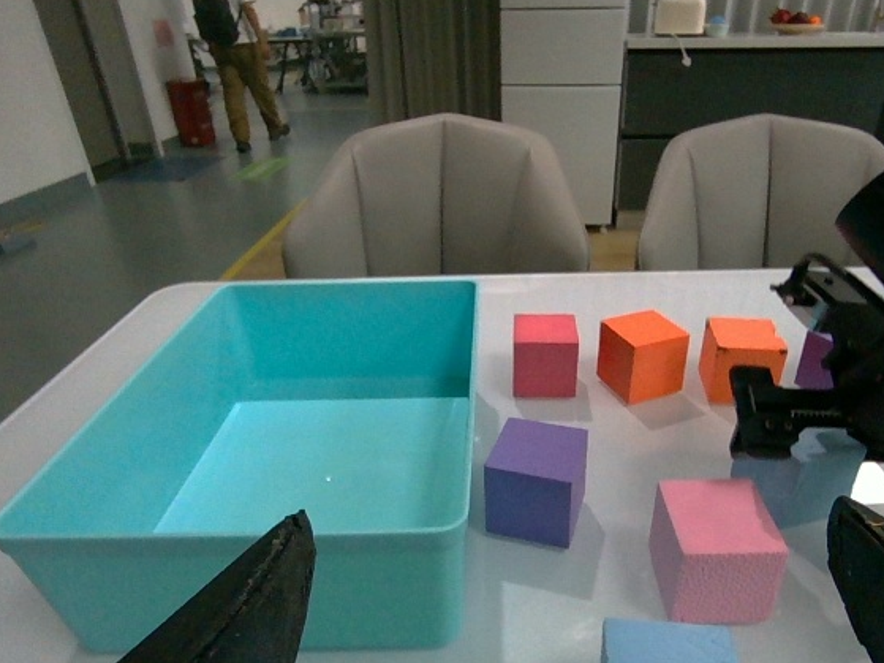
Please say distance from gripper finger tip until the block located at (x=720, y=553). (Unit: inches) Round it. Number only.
11
